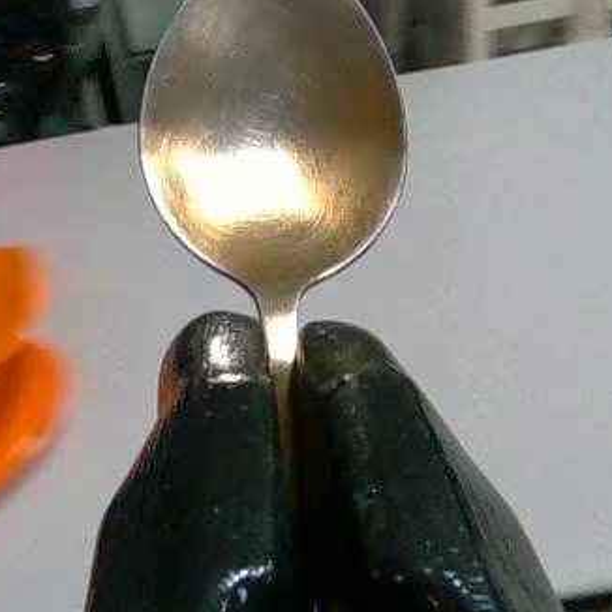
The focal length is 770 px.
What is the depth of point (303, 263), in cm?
11.1
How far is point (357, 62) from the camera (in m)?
0.12
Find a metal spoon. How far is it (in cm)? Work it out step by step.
Position in the image: (275, 124)
Edge pixels: (183, 241), (403, 122)
Size in the image = √((403 − 183)² + (241 − 122)²) = 250 px
Physical size ≈ 3.9 cm
Depth = focal length × physical size ÷ size in the image = 770 × 3.9 ÷ 250 = 12.0 cm
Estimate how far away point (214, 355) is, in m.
0.08
